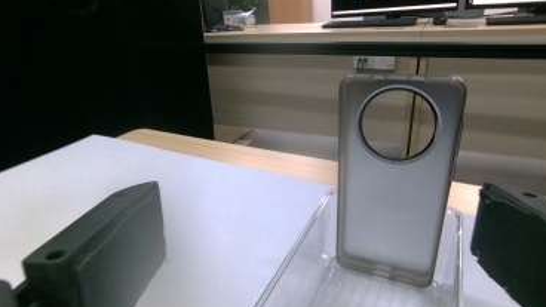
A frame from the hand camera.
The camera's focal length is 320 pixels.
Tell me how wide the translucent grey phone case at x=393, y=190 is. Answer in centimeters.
7.7 cm.
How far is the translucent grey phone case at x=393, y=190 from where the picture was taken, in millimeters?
240 mm.
